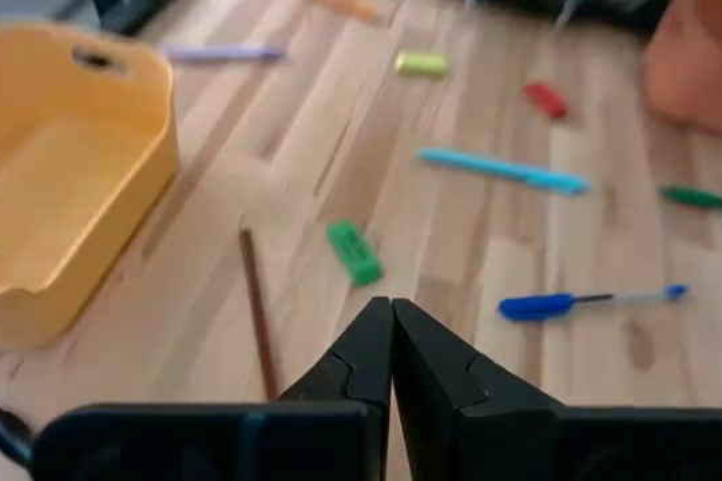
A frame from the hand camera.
Prompt: Which direction should the gripper move sideways to line up with the reddish-brown pencil at (246, 246)?
Response: left

Prompt: Which vertical direction in the frame moves the gripper toward the orange-red eraser at (540, 92)?
Response: up

Prompt: Seen from the wrist camera, is moving the reddish-brown pencil at (246, 246) toward the green eraser at (360, 261) a move to the right or to the left?
Response: right

Prompt: Which vertical direction in the frame gets the reddish-brown pencil at (246, 246) over to the orange-red eraser at (540, 92)?
Response: up

